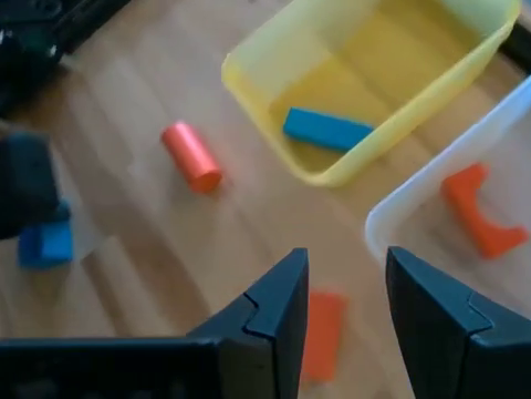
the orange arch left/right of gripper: right
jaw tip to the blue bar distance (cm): 20.6
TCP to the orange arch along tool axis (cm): 14.3
